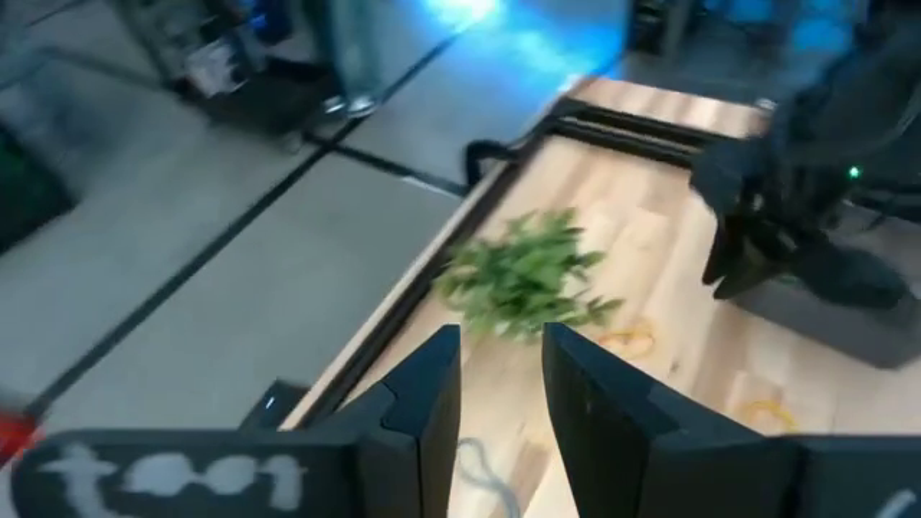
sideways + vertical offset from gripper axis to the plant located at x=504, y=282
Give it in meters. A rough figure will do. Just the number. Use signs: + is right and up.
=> [0.03, -0.11]
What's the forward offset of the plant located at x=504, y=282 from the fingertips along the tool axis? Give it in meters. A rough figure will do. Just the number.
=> 0.31
